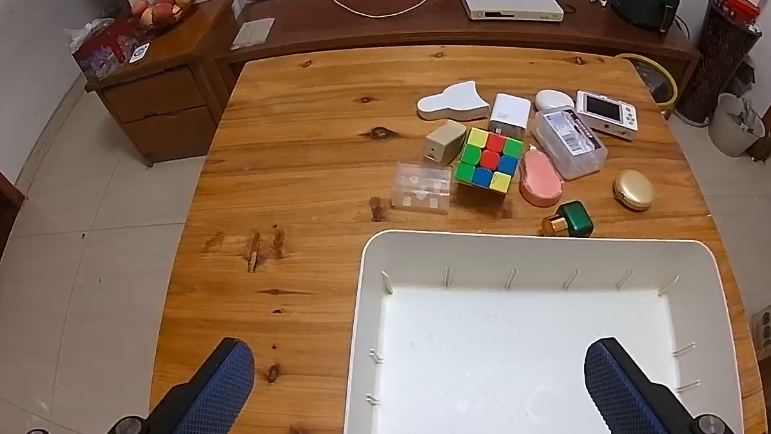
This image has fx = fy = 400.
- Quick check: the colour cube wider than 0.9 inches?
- Yes.
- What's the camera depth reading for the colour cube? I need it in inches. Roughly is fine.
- About 14 inches.
